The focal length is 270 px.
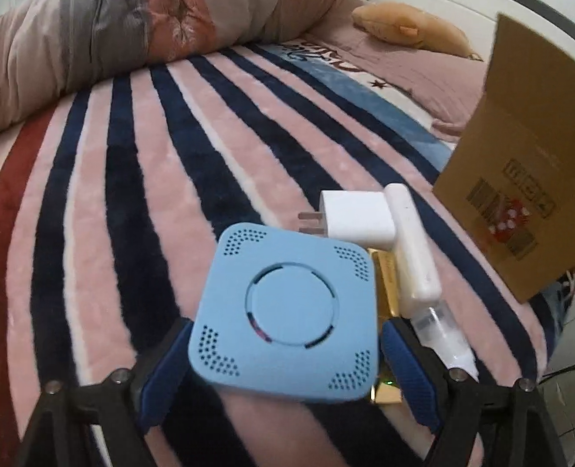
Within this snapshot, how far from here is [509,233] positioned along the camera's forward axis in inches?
6.09

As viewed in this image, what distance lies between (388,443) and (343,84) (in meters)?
0.427

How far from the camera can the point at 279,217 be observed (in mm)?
176

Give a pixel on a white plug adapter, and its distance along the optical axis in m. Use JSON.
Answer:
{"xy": [357, 219], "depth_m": 0.155}

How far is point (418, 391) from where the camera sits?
0.226 feet

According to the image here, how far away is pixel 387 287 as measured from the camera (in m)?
0.137

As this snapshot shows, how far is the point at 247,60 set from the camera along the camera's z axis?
0.397 m

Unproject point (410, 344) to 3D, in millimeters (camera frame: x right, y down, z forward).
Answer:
(46, 41, 87)

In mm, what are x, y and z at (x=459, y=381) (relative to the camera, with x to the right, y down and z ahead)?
(55, 46, 62)

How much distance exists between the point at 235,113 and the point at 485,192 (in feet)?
0.818

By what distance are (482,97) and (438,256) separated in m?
0.128

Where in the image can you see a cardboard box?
(544, 162)

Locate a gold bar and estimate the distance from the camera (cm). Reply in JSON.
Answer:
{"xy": [385, 277], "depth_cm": 14.0}

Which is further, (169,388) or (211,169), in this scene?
(211,169)

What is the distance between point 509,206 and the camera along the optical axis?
0.488 feet

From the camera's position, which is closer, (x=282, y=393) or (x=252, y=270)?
(x=282, y=393)

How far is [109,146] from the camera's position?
21.1 cm

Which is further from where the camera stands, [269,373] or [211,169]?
[211,169]

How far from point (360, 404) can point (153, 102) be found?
0.362 metres

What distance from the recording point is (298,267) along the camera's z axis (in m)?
0.123

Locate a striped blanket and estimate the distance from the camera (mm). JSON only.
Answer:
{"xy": [117, 197], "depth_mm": 170}
